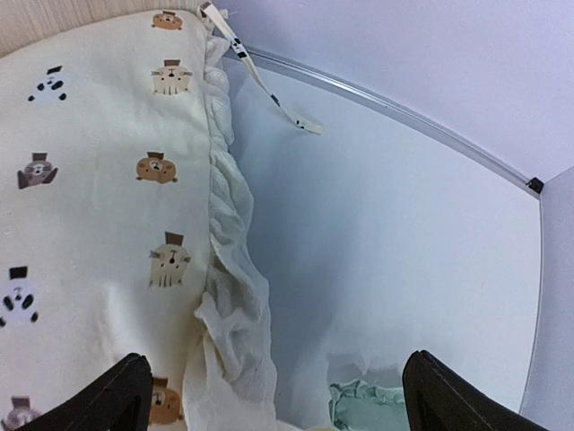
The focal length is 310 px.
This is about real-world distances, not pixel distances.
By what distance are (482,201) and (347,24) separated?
1.075ft

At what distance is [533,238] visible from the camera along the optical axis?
15.67 inches

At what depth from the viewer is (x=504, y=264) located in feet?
1.218

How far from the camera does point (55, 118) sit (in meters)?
0.149

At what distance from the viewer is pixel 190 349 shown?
6.21 inches

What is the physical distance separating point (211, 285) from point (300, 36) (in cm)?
39.2

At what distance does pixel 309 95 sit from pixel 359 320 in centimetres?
30.4

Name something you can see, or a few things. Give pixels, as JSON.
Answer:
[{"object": "cushion tie", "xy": [260, 81]}]

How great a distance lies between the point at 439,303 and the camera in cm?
33.7

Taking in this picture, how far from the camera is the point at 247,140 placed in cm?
37.3

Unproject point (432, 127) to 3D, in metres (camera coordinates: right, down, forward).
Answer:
(0.243, -0.141, 0.439)

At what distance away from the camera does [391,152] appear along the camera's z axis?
15.82 inches

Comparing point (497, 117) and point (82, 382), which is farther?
point (497, 117)

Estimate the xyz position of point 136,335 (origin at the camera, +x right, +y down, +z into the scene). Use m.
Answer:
(-0.076, 0.063, 0.142)

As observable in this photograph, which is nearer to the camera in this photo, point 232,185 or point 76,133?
point 76,133

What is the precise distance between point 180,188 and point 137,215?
3.3cm

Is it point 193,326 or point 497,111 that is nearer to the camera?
point 193,326

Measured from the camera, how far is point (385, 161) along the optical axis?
39.5 centimetres
